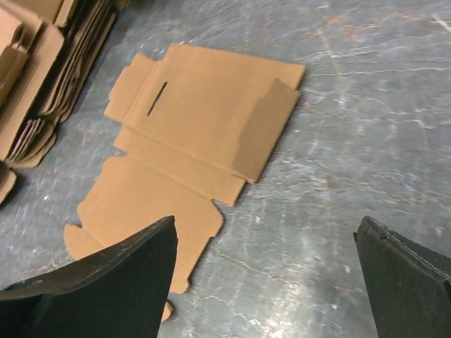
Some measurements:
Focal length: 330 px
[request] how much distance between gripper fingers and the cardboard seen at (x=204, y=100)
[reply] 7.8 inches
